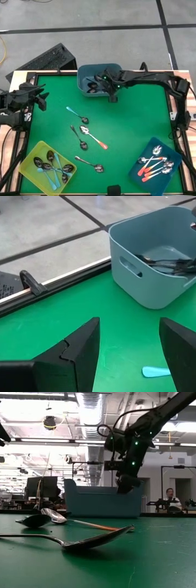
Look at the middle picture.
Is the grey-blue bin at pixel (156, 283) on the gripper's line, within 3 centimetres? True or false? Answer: false
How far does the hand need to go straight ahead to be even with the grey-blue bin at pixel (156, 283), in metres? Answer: Something like 0.203 metres.
